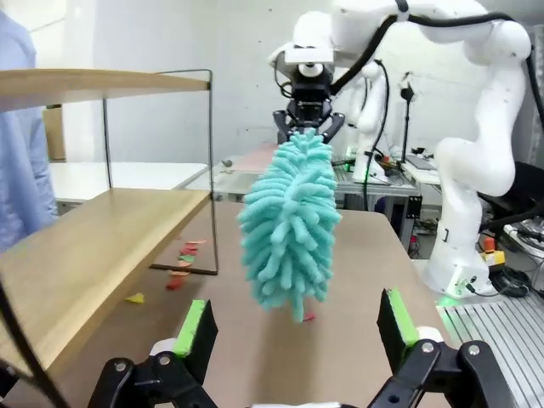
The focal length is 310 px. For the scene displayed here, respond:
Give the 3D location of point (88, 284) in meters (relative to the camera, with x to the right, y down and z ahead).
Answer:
(-0.165, 0.068, 0.237)

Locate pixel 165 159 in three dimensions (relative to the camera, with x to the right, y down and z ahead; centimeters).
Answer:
(-92.6, -42.8, 253.7)

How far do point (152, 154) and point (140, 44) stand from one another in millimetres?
876

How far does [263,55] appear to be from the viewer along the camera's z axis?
2993 mm

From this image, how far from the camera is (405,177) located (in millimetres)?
1918

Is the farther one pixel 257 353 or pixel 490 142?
pixel 490 142

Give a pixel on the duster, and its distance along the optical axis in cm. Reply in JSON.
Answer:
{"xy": [291, 218], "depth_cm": 19.1}

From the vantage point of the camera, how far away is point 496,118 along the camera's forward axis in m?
0.544

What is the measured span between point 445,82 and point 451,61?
270 millimetres

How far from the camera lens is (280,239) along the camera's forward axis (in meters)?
0.184

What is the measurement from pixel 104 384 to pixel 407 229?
6.523 ft

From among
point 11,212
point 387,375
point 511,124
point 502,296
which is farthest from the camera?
point 502,296

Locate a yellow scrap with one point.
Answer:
(134,298)

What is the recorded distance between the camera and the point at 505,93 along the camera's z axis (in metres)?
0.525

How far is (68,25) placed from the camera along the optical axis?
138.0 cm

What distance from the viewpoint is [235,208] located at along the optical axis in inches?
34.21

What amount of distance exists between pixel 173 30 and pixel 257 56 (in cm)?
96.6

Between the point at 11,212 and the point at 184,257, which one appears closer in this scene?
the point at 11,212

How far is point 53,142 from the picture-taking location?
1.794 m
